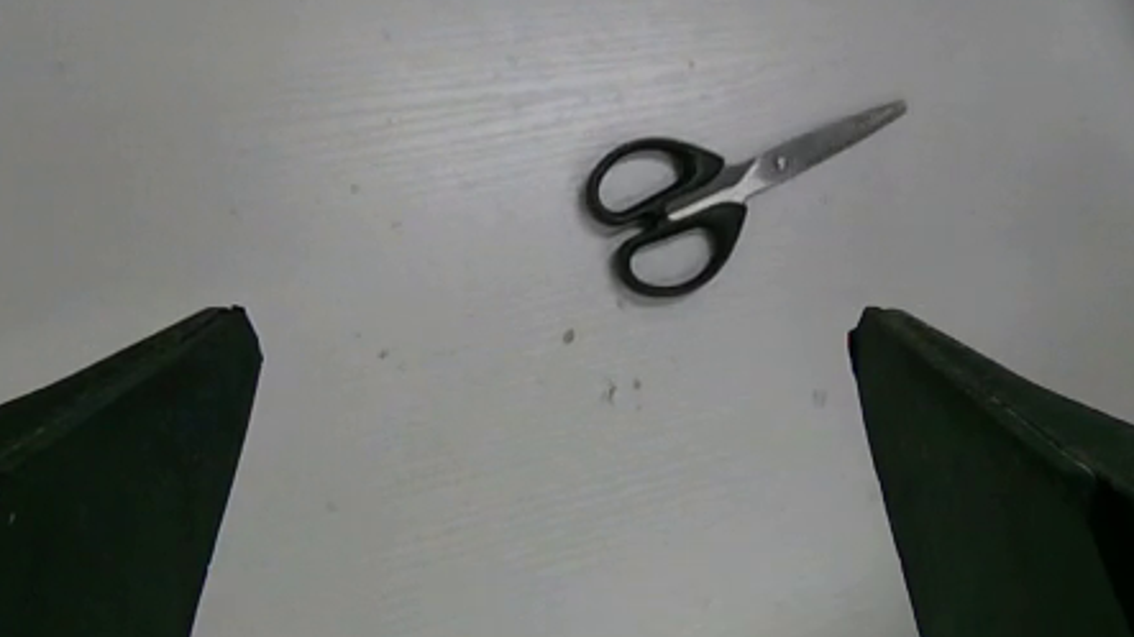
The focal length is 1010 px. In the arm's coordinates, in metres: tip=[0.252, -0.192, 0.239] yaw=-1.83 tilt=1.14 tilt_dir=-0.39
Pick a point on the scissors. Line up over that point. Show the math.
Scissors: pixel (702, 203)
Where the gripper would land: (409, 403)
Error right in the picture ≈ 0.114 m
Error up in the picture ≈ 0.080 m
Picture right, in the arm's axes = (cos(yaw), sin(yaw)) = (cos(-1.83), sin(-1.83)) = (-0.256, -0.967)
Picture up, in the arm's axes = (-sin(yaw), cos(yaw)) = (0.967, -0.256)
Move = error right * picture right + error up * picture up = 0.114 * (-0.256, -0.967) + 0.080 * (0.967, -0.256) = (0.048, -0.131) m
Goal = tip + move = (0.252, -0.192) + (0.048, -0.131) = (0.300, -0.323) m
Distance to move = sqrt(0.048^2 + (-0.131)^2) = 0.140 m
Lined up already (within 0.02 m)? 0.140 >= 0.02, so no
